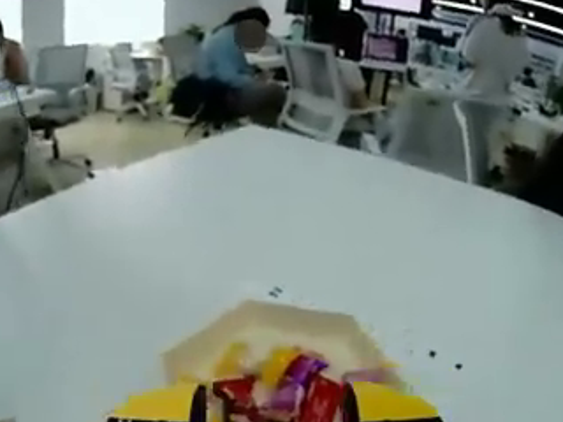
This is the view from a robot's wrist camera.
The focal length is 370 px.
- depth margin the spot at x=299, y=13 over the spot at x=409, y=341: 317.1 cm
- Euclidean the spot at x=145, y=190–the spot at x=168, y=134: 309.0 cm
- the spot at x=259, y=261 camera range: 49.7 cm
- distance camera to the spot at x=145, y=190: 66.6 cm
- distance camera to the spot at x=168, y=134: 354.0 cm
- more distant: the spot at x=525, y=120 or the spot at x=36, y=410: The spot at x=525, y=120
